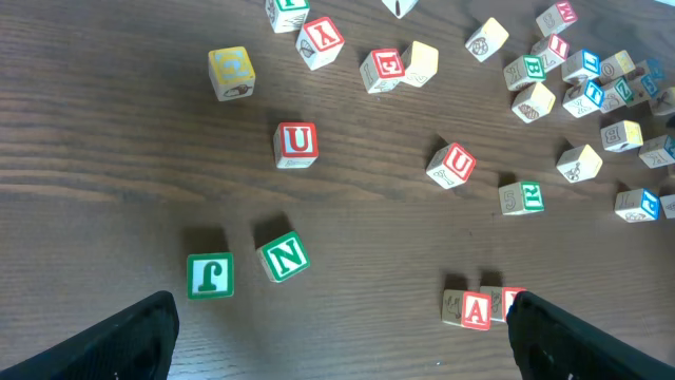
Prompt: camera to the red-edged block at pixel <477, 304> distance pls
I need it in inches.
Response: Roughly 11.9 in

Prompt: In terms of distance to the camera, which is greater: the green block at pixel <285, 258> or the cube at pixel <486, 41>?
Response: The cube

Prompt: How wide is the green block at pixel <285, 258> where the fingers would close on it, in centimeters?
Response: Roughly 3.2 cm

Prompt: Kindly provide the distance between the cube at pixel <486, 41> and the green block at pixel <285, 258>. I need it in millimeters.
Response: Roughly 331 mm

